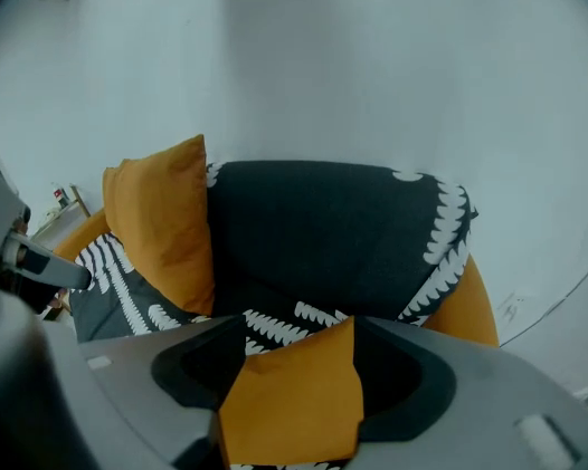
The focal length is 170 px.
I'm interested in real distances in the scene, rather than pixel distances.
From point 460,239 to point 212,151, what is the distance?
1.706 ft

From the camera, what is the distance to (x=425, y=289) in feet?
0.678

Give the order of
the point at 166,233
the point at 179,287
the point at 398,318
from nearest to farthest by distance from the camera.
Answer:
the point at 398,318
the point at 166,233
the point at 179,287

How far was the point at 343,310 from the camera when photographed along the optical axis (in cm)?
30.8

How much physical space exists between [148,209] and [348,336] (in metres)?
0.407

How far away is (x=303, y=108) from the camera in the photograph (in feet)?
0.778

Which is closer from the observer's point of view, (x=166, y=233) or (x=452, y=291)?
(x=452, y=291)

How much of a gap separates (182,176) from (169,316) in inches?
13.01

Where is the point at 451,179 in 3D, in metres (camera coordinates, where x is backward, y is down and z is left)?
(-0.191, -0.086, -0.238)

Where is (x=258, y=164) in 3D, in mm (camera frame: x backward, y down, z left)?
(-313, -137, 69)

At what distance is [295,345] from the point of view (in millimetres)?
207

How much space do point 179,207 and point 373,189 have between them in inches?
13.00

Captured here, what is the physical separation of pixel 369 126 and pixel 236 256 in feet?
1.212

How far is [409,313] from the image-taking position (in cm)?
22.2

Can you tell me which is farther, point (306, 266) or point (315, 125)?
point (306, 266)

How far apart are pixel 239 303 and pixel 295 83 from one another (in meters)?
0.450

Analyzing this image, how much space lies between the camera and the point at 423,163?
20.4 cm

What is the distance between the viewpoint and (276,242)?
1.048 ft

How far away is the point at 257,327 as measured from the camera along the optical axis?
0.313 metres

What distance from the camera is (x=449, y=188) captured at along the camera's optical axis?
176 mm

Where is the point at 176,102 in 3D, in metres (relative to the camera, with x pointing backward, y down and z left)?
(-0.326, -0.348, 0.314)

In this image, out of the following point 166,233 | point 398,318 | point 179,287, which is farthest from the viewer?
point 179,287

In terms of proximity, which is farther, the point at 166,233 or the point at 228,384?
the point at 166,233
